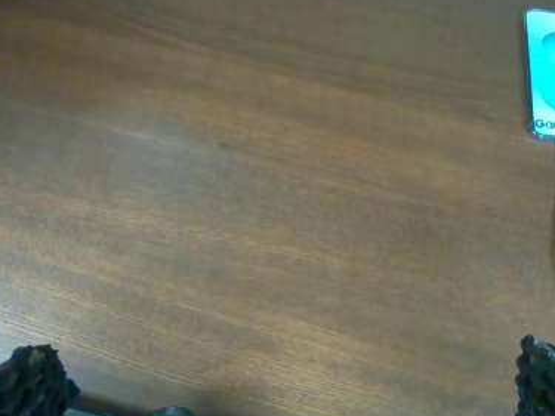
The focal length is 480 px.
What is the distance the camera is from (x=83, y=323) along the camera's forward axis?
0.38 m

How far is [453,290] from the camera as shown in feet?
1.29

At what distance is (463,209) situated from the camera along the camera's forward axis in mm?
415

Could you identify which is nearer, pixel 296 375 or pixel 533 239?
pixel 296 375

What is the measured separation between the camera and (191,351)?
0.38m

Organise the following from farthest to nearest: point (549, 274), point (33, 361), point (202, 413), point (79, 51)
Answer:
point (79, 51)
point (549, 274)
point (202, 413)
point (33, 361)

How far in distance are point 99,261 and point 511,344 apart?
1.115 feet

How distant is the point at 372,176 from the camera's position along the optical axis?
1.390ft

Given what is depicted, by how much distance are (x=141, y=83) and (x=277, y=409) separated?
12.18 inches

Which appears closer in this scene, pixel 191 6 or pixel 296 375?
pixel 296 375

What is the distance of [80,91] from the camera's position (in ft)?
1.47

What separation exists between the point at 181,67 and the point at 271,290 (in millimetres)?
228

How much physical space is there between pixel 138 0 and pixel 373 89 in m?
0.25

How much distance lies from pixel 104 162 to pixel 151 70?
0.330 feet

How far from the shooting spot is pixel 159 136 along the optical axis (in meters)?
0.43

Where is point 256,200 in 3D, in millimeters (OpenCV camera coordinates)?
(-17, -7, 416)

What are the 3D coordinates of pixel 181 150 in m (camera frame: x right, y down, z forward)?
(-0.085, -0.051, 0.431)

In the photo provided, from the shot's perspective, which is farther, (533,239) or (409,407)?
(533,239)

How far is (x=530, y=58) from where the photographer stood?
0.46 meters

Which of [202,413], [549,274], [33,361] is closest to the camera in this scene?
[33,361]

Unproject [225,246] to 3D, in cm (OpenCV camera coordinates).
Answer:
(-4.2, 3.2, 40.3)

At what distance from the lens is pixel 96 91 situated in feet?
1.47

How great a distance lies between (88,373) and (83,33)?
315 mm
